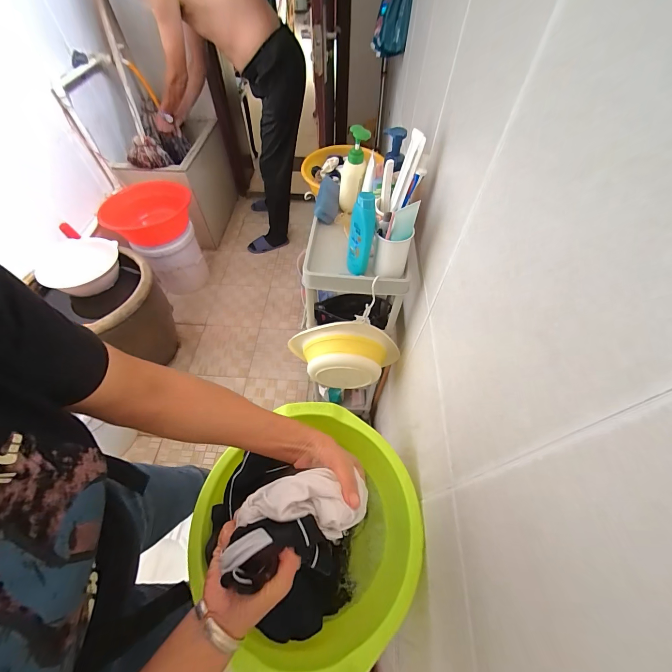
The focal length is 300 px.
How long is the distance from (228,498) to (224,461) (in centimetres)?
7.2

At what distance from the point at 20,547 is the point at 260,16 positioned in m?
1.58

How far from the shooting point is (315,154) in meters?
1.34

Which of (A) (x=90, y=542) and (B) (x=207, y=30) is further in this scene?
(B) (x=207, y=30)

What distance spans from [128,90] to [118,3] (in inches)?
11.15

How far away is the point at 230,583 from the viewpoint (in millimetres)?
320

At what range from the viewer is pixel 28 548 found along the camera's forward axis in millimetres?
203

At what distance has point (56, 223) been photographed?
1.29 meters

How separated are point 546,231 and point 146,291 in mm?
1355

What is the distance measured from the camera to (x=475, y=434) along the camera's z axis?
370 mm

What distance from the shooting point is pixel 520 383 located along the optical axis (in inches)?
10.36

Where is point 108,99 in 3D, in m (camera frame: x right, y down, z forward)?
(-1.033, -1.070, 1.358)

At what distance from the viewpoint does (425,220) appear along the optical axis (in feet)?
2.05

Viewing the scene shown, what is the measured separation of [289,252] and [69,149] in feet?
3.80

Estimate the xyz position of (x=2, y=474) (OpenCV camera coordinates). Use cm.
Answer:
(-21.1, 8.8, 18.9)

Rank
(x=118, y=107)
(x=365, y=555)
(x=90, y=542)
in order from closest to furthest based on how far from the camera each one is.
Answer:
(x=90, y=542) < (x=365, y=555) < (x=118, y=107)

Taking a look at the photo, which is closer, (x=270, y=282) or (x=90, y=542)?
(x=90, y=542)

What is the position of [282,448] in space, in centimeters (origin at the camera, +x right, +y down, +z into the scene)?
(-8.0, 16.8, 44.7)

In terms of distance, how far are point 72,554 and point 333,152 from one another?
4.847 ft

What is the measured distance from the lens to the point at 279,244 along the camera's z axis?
2150mm

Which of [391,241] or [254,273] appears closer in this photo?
[391,241]

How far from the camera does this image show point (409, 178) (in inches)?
22.68

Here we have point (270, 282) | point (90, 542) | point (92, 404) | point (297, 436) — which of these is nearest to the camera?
point (90, 542)
